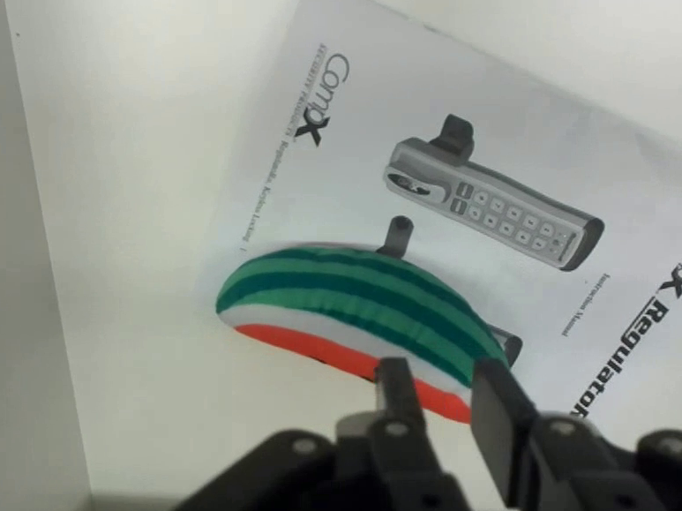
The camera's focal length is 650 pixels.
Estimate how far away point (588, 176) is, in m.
0.270
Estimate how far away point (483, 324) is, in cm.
27.7
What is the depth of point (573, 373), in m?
0.308
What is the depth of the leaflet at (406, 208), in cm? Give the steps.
Real size ~ 21.5 cm
Endpoints: (245, 134), (678, 334)
Size in the image = sqrt((678 - 245)**2 + (334 - 134)**2) = 477 px
Distance from the camera = focal length * real size / size in the image = 650 * 21.5 / 477 = 29.3 cm
